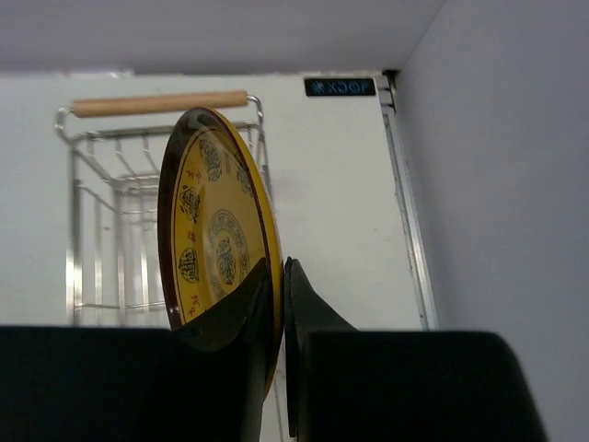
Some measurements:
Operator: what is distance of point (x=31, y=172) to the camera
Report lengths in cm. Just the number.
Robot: 45.0
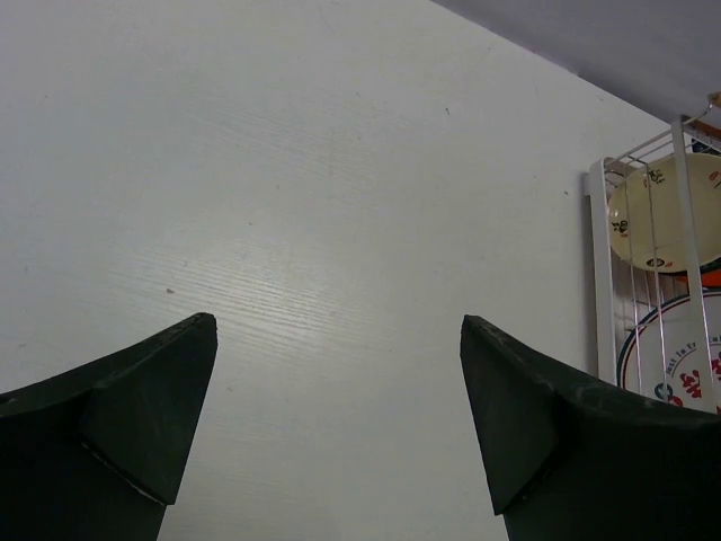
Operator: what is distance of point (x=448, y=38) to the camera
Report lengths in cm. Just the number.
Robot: 60.8
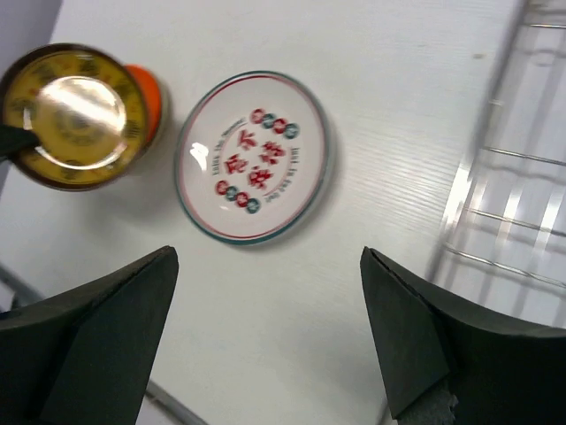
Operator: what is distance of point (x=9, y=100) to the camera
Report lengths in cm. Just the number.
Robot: 34.4
